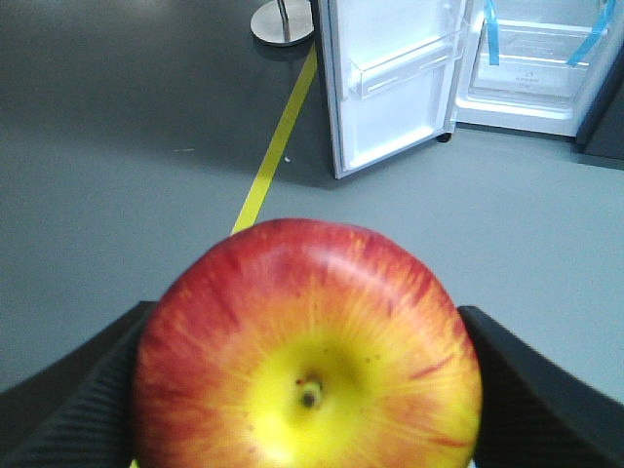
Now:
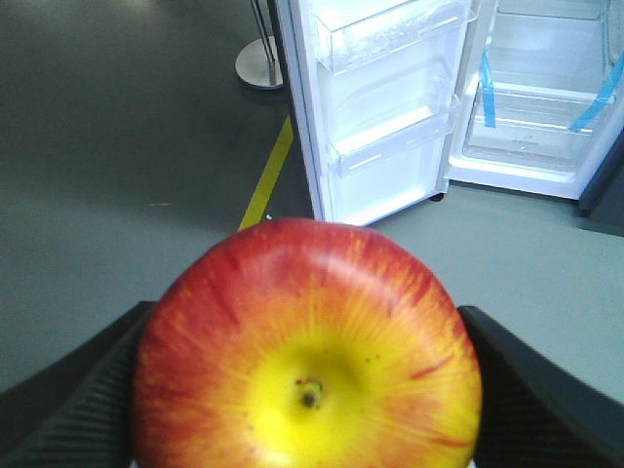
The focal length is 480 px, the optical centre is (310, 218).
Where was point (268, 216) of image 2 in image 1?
[286, 159]
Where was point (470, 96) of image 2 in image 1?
[476, 33]
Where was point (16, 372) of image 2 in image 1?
[56, 297]
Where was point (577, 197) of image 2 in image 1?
[574, 134]
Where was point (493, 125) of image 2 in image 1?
[497, 62]
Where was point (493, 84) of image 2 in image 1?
[497, 21]
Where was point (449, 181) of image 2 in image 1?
[456, 124]
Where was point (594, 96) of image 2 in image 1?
[589, 29]
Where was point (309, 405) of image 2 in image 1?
moved
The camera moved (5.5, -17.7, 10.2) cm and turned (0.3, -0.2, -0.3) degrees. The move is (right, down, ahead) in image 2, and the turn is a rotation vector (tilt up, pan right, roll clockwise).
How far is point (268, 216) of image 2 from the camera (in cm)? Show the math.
Match in image 1: (286, 159)
Lens distortion: small
With the camera's turn undone = (286, 159) rotated by (-0.3, 0.2, 0.3) degrees = (288, 161)
Parallax in y = 161 − 216 = -55 px
Pixels from centre = 161 − 218 = -57 px
Depth = (focal length × move down − pixels from centre × move ahead) ÷ parallax = (480 × (-17.7) − (-57) × 10.2) ÷ (-55) = (-8496 − (-581.4)) ÷ (-55) = -7914.6 ÷ (-55) = 143.9 cm
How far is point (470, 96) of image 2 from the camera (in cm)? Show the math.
Match in image 1: (476, 33)
Lens distortion: small
With the camera's turn undone = (476, 33) rotated by (-0.3, 0.2, 0.3) degrees = (479, 37)
Parallax in y = 37 − 96 = -59 px
Pixels from centre = 37 − 218 = -181 px
Depth = (focal length × move down − pixels from centre × move ahead) ÷ parallax = (480 × (-17.7) − (-181) × 10.2) ÷ (-59) = (-8496 − (-1846.2)) ÷ (-59) = -6649.8 ÷ (-59) = 112.7 cm
